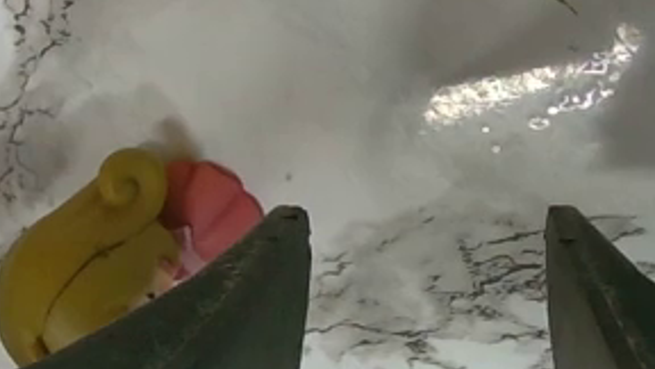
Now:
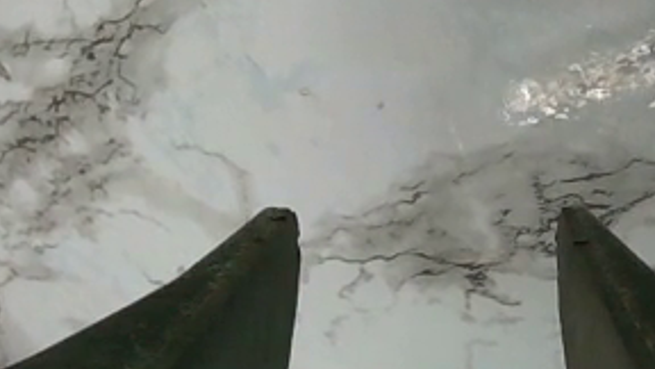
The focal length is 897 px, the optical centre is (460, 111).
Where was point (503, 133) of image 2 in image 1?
[420, 197]
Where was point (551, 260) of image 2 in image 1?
[491, 322]
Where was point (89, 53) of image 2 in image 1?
out of view
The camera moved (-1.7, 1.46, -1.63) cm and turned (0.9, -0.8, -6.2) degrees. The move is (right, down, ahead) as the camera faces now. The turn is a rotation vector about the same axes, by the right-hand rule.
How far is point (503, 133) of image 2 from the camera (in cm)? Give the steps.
In image 1: (420, 197)
Lens distortion: small
Corrected for the turn = (420, 197) rotated by (-0.9, 0.8, 6.2) degrees = (423, 207)
Disparity in x = 423 - 503 = -80 px
Pixels from centre = 423 - 460 = -37 px
Depth = (focal length · move right - pixels from centre · move ahead) / disparity = (897 · (-1.7) - (-37) · (-1.63)) / (-80) = (-1524.9 - 60.31) / (-80) = -1585.21 / (-80) = 19.8 cm
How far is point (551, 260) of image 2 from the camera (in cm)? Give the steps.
In image 1: (491, 322)
Lens distortion: small
Corrected for the turn = (491, 322) rotated by (-0.9, 0.8, 6.2) degrees = (480, 340)
Disparity in y = 340 - 260 = 80 px
Pixels from centre = 340 - 111 = 229 px
Depth = (focal length · move down - pixels from centre · move ahead) / disparity = (897 · 1.46 - 229 · (-1.63)) / 80 = (1309.62 - (-373.27)) / 80 = 1682.89 / 80 = 21.0 cm
